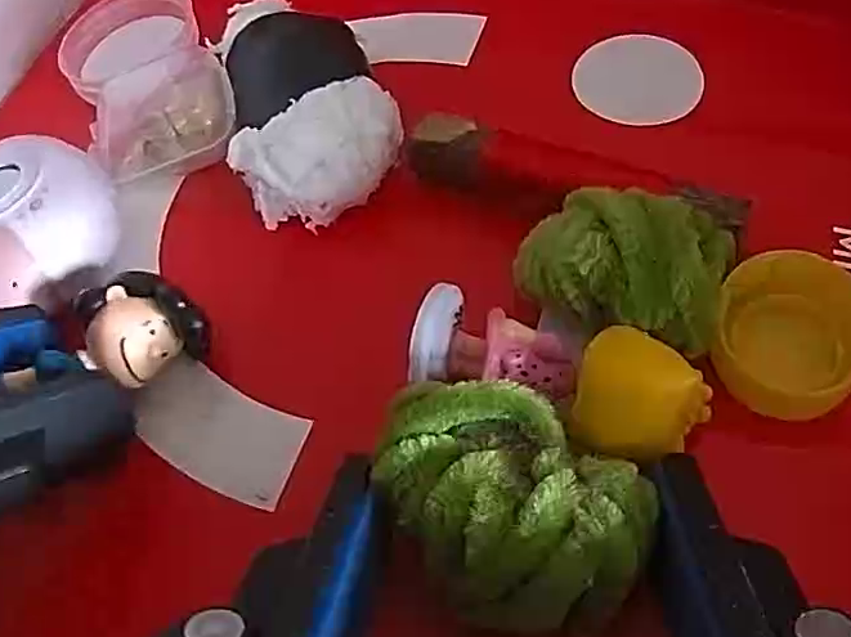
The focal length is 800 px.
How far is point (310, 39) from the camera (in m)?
0.174
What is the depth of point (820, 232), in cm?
16.1
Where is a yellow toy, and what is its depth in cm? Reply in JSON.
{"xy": [635, 407], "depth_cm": 12.0}
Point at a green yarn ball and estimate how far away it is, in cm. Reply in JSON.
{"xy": [513, 523], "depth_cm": 10.1}
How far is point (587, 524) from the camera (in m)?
0.098
